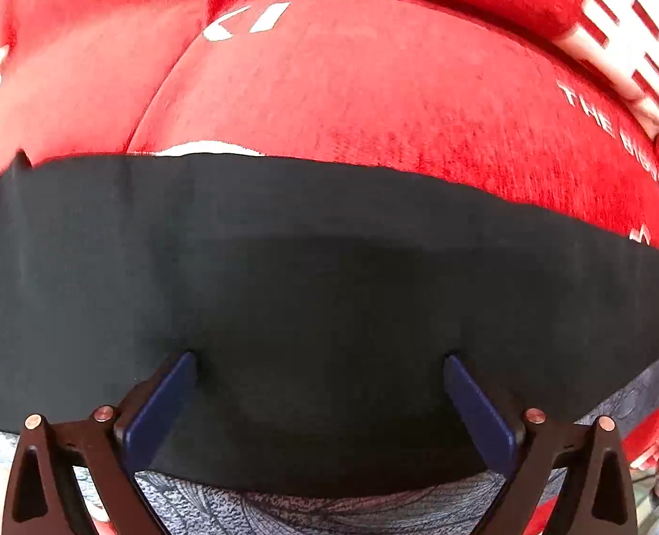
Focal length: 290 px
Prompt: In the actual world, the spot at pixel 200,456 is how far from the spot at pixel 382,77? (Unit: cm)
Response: 22.6 cm.

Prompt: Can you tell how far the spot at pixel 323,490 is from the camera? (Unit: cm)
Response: 10.7 cm.

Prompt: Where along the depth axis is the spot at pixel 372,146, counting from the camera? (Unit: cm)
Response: 13.9 cm.

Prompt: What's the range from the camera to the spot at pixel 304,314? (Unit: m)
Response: 0.122 m.

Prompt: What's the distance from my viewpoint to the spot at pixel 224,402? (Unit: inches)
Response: 4.4 in.

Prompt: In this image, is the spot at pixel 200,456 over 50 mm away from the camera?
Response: Yes.

